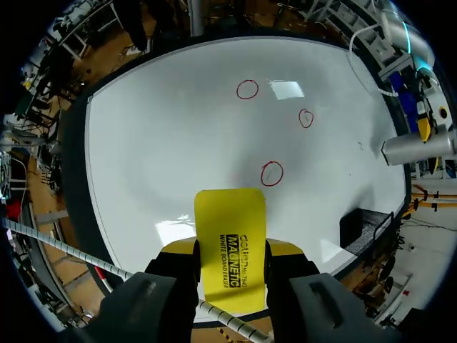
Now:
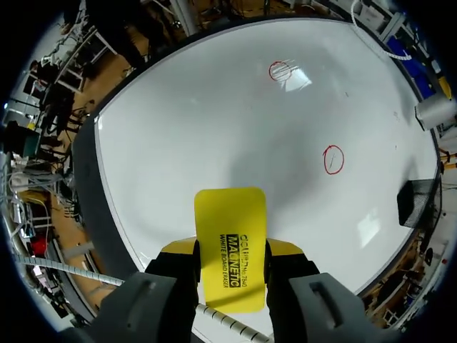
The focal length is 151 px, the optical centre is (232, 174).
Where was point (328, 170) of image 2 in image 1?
[264, 182]
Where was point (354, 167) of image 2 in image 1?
[292, 184]
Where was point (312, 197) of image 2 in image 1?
hidden
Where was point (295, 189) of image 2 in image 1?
hidden
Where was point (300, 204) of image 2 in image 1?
hidden
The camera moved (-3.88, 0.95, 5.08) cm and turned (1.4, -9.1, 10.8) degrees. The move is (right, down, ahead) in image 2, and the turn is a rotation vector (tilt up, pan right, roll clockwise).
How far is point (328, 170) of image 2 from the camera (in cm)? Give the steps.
In image 1: (264, 182)
Lens distortion: too large to triangulate
Estimated depth ≈ 16.7 cm
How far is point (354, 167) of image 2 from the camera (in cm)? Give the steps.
In image 1: (292, 184)
Lens distortion: too large to triangulate
Estimated depth ≈ 16.2 cm
